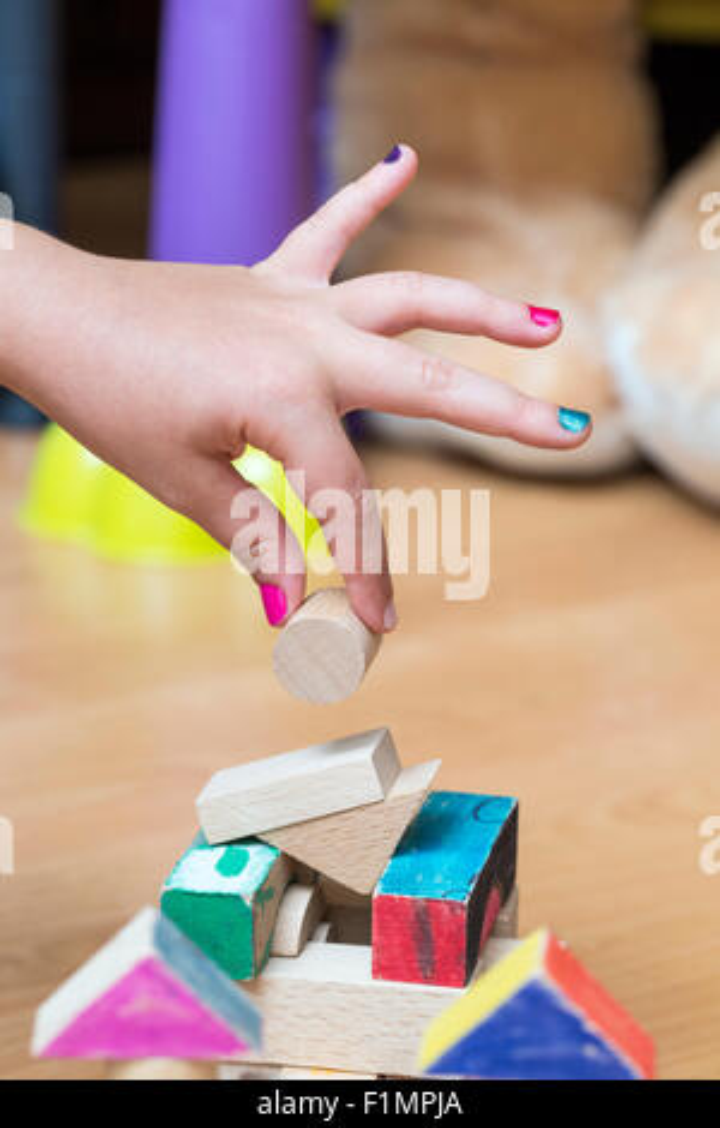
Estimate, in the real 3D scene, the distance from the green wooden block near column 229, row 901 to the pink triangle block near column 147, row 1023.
0.057 m

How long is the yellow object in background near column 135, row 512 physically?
0.109 m

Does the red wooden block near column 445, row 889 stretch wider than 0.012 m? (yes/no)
Yes

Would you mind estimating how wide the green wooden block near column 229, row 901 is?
0.025 m

